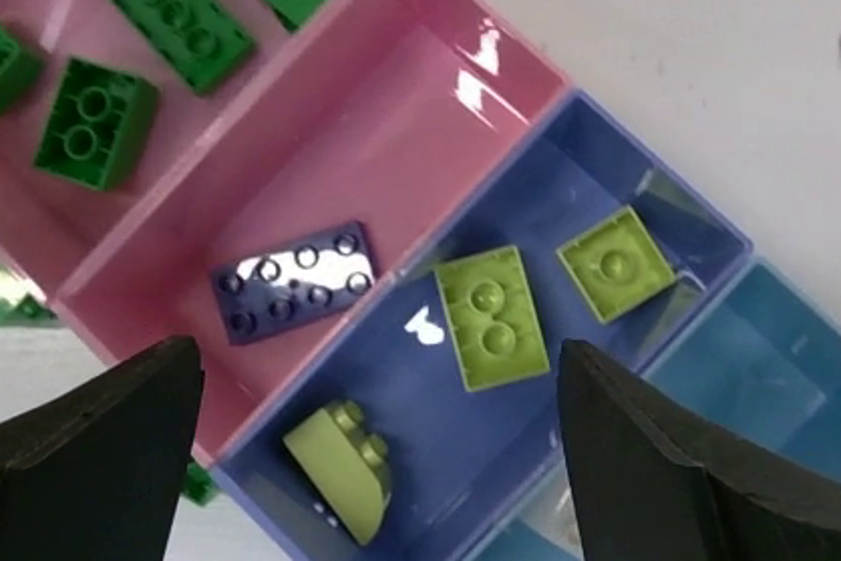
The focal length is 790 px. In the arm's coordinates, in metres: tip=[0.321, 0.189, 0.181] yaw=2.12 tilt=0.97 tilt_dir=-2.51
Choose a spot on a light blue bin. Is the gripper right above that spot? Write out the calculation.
Light blue bin: pixel (791, 362)
Where the gripper would land: (443, 346)
Gap right in the image ~ 0.131 m
Gap up in the image ~ -0.006 m
Image right, in the arm's axes = (cos(yaw), sin(yaw)) = (cos(2.12), sin(2.12)) = (-0.522, 0.853)
Image up, in the arm's axes = (-sin(yaw), cos(yaw)) = (-0.853, -0.522)
Move = gap right * image right + gap up * image up = 0.131 * (-0.522, 0.853) + (-0.006) * (-0.853, -0.522) = (-0.063, 0.115) m
Target = tip + move = (0.321, 0.189) + (-0.063, 0.115) = (0.258, 0.304) m
Distance to move = sqrt((-0.063)**2 + 0.115**2) = 0.131 m
Lined up (within 0.02 m)? 0.131 >= 0.02, so no
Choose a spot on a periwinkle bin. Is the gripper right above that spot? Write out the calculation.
Periwinkle bin: pixel (691, 214)
Where the gripper would land: (443, 346)
Gap right in the image ~ 0.084 m
Gap up in the image ~ 0.043 m
Image right, in the arm's axes = (cos(yaw), sin(yaw)) = (cos(2.12), sin(2.12)) = (-0.522, 0.853)
Image up, in the arm's axes = (-sin(yaw), cos(yaw)) = (-0.853, -0.522)
Move = gap right * image right + gap up * image up = 0.084 * (-0.522, 0.853) + 0.043 * (-0.853, -0.522) = (-0.081, 0.049) m
Target = tip + move = (0.321, 0.189) + (-0.081, 0.049) = (0.240, 0.238) m
Distance to move = sqrt((-0.081)**2 + 0.049**2) = 0.095 m
Lined up (within 0.02 m)? 0.095 >= 0.02, so no
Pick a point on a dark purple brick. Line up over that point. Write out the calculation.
Dark purple brick: pixel (294, 280)
Where the gripper would land: (443, 346)
Gap right in the image ~ -0.056 m
Gap up in the image ~ 0.025 m
Image right, in the arm's axes = (cos(yaw), sin(yaw)) = (cos(2.12), sin(2.12)) = (-0.522, 0.853)
Image up, in the arm's axes = (-sin(yaw), cos(yaw)) = (-0.853, -0.522)
Move = gap right * image right + gap up * image up = -0.056 * (-0.522, 0.853) + 0.025 * (-0.853, -0.522) = (0.008, -0.061) m
Target = tip + move = (0.321, 0.189) + (0.008, -0.061) = (0.329, 0.128) m
Distance to move = sqrt(0.008**2 + (-0.061)**2) = 0.062 m
Lined up to begin with (within 0.02 m)? 0.062 >= 0.02, so no
